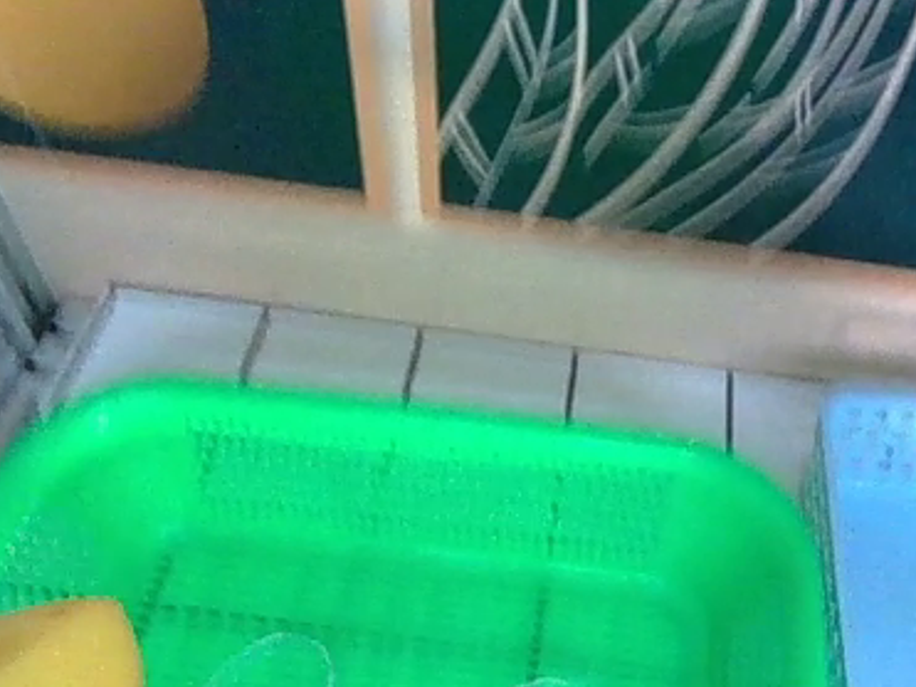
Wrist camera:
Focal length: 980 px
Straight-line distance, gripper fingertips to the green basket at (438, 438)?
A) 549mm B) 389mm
B) 389mm
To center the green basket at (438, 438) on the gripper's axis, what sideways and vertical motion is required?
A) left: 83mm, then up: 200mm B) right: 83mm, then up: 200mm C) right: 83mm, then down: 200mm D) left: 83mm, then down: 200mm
D) left: 83mm, then down: 200mm
